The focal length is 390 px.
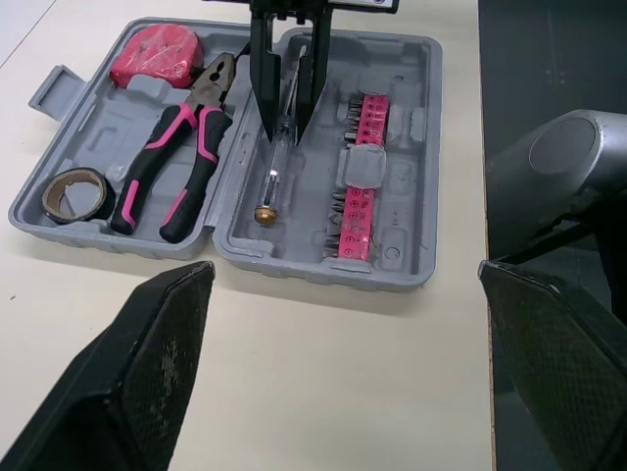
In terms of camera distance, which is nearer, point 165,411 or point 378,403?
point 165,411

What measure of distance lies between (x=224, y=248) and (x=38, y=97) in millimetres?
167

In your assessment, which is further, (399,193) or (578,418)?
(399,193)

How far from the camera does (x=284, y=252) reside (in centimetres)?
21.7

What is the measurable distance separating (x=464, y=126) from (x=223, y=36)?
0.636 ft

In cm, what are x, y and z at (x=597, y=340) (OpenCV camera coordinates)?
(4.6, 1.7, 6.3)

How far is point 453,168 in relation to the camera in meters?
0.248

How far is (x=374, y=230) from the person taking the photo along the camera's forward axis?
0.221m

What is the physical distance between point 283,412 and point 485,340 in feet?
0.355

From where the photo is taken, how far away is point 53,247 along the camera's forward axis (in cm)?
22.9

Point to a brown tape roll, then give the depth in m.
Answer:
[76, 175], 0.244 m

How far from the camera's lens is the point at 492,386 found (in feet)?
0.620

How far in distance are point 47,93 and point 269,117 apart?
0.508 ft

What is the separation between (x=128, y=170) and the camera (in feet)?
0.793

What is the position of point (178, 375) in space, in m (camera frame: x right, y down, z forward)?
(-0.027, 0.027, 0.074)

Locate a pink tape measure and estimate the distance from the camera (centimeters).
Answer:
(153, 57), 28.3 centimeters

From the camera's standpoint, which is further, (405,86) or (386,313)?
(405,86)

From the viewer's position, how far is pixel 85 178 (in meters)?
0.244

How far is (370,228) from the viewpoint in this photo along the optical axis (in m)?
0.216
